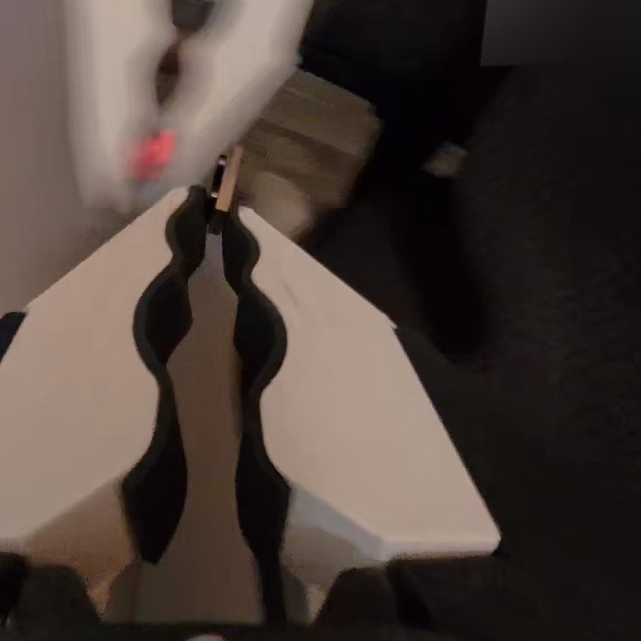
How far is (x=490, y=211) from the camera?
248mm

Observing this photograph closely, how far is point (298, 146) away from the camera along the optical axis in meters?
0.45

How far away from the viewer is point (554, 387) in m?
0.21

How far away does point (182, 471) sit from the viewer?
19.5cm

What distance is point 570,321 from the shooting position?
0.698 ft
